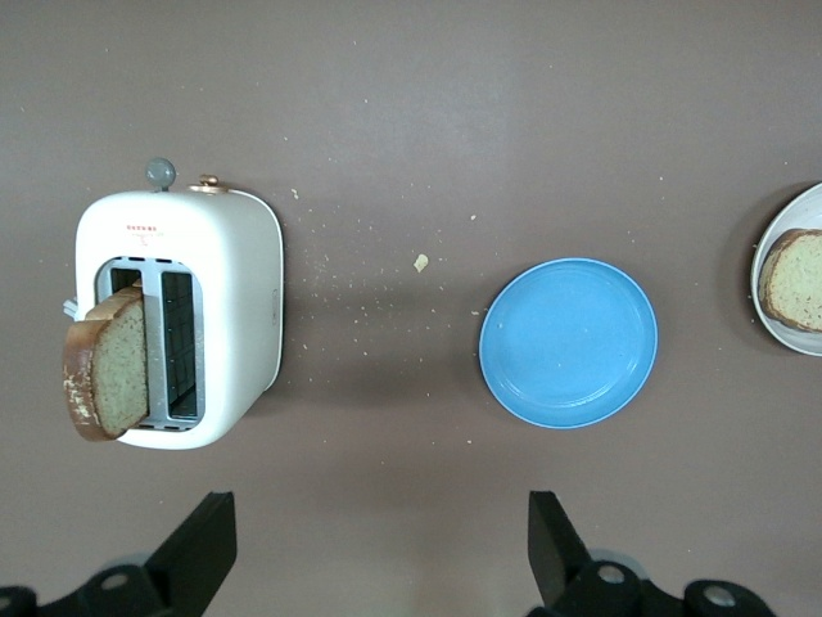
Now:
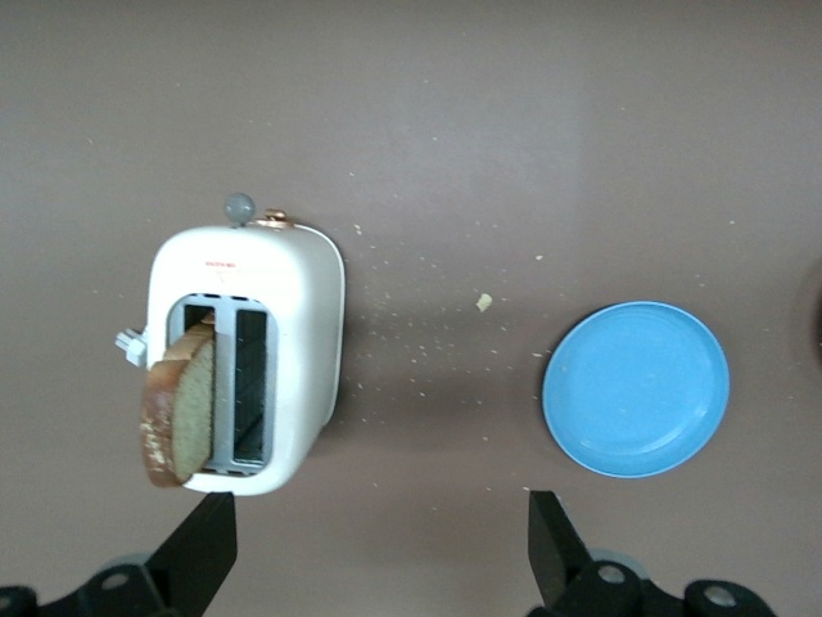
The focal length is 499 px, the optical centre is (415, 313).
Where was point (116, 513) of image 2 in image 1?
[77, 475]
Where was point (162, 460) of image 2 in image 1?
[87, 414]
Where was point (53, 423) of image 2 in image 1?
[9, 391]
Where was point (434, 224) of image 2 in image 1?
[369, 186]
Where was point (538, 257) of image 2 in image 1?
[472, 217]
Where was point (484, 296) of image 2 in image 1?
[421, 256]
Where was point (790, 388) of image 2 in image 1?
[718, 340]
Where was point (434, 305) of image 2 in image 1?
[373, 266]
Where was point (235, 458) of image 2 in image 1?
[172, 414]
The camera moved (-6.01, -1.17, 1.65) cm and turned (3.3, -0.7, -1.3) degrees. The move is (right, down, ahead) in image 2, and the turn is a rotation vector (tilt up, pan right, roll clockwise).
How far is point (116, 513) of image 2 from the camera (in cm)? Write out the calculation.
Same point in image 1: (77, 475)
Lens distortion: small
Corrected for the turn = (77, 475) rotated by (-3.3, 0.7, 1.3) degrees = (75, 498)
Disparity in x = 75 - 116 = -41 px
Pixels from centre = 75 - 415 = -340 px
Depth = (focal length · move right - pixels from centre · move ahead) / disparity = (499 · (-6.01) - (-340) · 1.65) / (-41) = (-2998.99 - (-561)) / (-41) = -2437.99 / (-41) = 59.5 cm
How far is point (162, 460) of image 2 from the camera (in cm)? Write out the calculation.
Same point in image 1: (87, 414)
Lens distortion: small
Corrected for the turn = (87, 414) rotated by (-3.3, 0.7, 1.3) degrees = (89, 436)
Disparity in x = 89 - 162 = -73 px
Pixels from centre = 89 - 415 = -326 px
Depth = (focal length · move right - pixels from centre · move ahead) / disparity = (499 · (-6.01) - (-326) · 1.65) / (-73) = (-2998.99 - (-537.9)) / (-73) = -2461.09 / (-73) = 33.7 cm
